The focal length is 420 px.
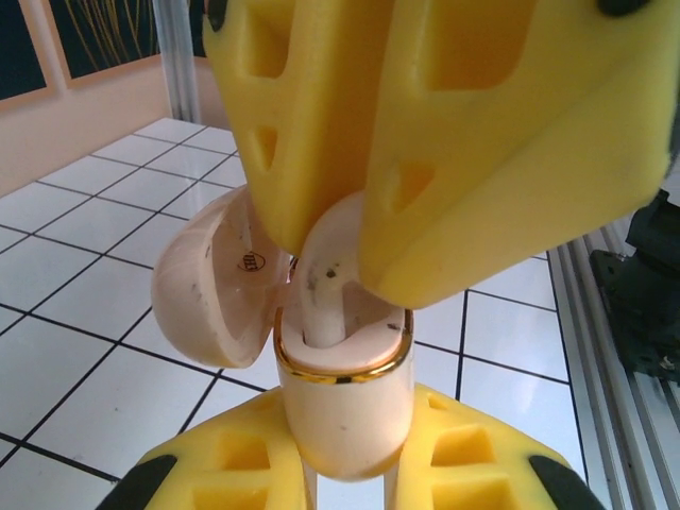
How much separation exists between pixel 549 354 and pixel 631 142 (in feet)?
1.40

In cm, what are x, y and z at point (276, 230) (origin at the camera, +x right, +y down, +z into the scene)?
(-0.9, -0.4, 6.0)

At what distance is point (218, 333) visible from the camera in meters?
0.07

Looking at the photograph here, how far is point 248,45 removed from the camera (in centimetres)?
6.1

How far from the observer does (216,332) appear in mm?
67

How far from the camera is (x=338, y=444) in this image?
6.3 centimetres

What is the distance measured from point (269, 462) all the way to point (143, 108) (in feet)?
2.74

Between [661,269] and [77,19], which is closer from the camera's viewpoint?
[661,269]

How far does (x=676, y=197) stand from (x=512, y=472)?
1.515 feet

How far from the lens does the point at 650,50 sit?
31mm

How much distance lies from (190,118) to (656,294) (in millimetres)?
820

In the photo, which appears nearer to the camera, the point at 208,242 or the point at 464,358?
the point at 208,242

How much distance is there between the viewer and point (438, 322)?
1.415 ft

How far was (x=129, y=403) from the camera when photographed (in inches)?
13.00

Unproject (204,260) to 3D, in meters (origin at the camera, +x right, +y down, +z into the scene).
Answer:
(-0.021, 0.001, 0.065)

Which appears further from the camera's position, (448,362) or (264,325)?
(448,362)

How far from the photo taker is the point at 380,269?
0.159 feet

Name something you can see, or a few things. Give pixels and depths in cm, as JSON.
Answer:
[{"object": "cream earbud", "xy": [324, 266], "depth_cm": 5.9}, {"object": "charging case", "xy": [345, 398], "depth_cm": 5.9}]
